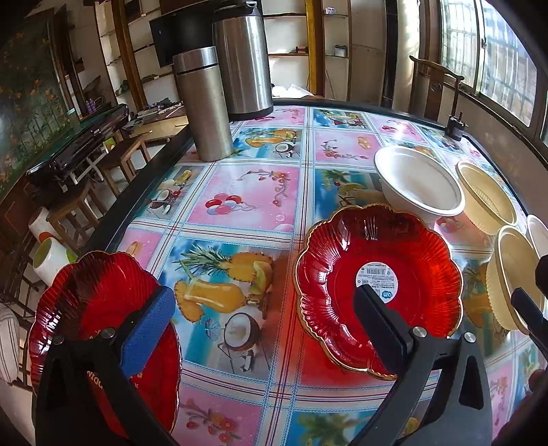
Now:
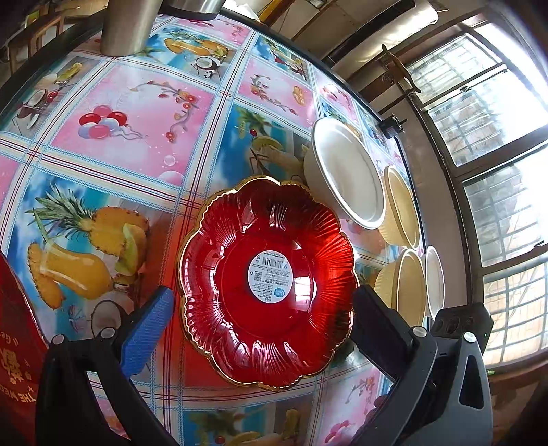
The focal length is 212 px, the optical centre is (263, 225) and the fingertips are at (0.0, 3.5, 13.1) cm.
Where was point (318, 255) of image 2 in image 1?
[416, 257]
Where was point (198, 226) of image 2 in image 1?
[305, 250]
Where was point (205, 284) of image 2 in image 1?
[319, 292]
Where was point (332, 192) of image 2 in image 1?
[409, 202]
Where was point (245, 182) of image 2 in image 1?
[335, 212]
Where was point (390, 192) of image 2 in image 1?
[465, 182]
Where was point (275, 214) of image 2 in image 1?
[368, 232]
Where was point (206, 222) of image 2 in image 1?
[311, 246]
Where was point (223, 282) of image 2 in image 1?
[336, 292]
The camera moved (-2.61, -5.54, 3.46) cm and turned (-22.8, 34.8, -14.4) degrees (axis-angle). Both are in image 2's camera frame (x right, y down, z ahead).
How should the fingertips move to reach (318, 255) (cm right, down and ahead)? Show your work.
In image 1: (416, 257)
Lens distortion: too large to triangulate
Estimated depth ~ 19.3 cm
Right of the camera ~ 5.2 cm
Down from the camera ~ 2.9 cm
Offset = (right, down, depth) - fingertips = (5.2, 2.9, 19.3) - (0.0, 3.5, 13.1) = (5.2, -0.6, 6.2) cm
Between the fingers? no
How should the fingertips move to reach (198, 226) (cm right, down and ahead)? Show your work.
In image 1: (305, 250)
Lens distortion: small
Corrected for the turn = (305, 250) rotated by (22.8, -34.8, 14.4) degrees = (172, 153)
Parallax in y = 153 - 226 = -73 px
Pixels from centre = 153 - 225 = -72 px
Depth = (focal length * move down - pixels from centre * move ahead) / parallax = (212 * (-5.54) - (-72) * 3.46) / (-73) = (-1174.48 - (-249.12)) / (-73) = -925.36 / (-73) = 12.7 cm
Right of the camera = (x - centre x) * depth / focal length = (198 - 263) * 12.7 / 212 = -3.9 cm
Down from the camera = (y - centre y) * depth / focal length = (226 - 225) * 12.7 / 212 = 0.1 cm
Offset = (right, down, depth) - fingertips = (-3.9, 0.1, 12.7) - (0.0, 3.5, 13.1) = (-3.9, -3.4, -0.4) cm
Between the fingers? no
